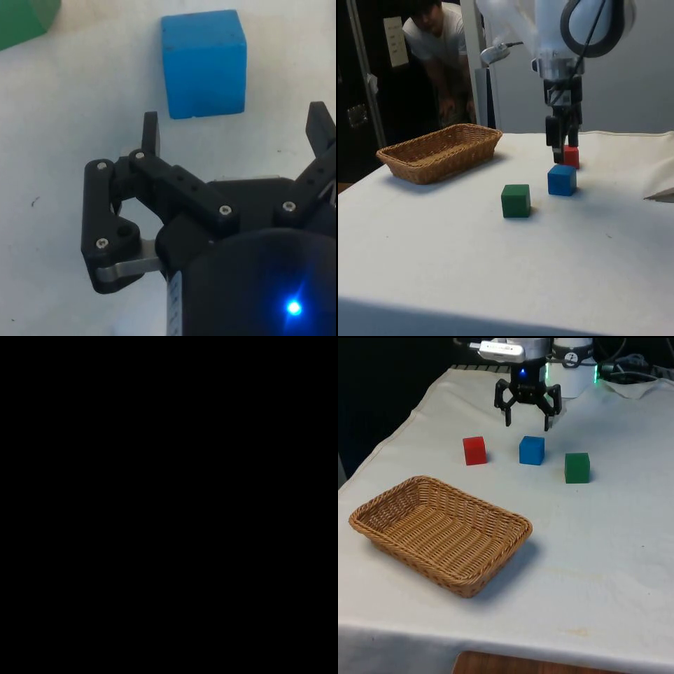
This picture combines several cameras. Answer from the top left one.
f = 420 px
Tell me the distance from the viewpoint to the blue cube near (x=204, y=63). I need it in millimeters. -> Roughly 252 mm.
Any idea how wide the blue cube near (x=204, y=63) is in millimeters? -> Roughly 50 mm.
